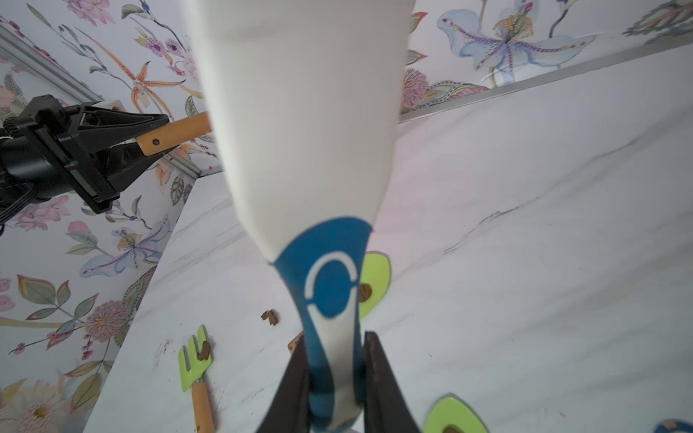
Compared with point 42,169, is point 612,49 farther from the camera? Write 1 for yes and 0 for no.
1
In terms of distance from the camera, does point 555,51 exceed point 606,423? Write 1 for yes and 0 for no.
1
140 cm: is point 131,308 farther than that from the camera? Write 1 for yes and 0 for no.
0
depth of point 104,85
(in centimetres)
57.4 cm
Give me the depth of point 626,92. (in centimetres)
36.8 cm
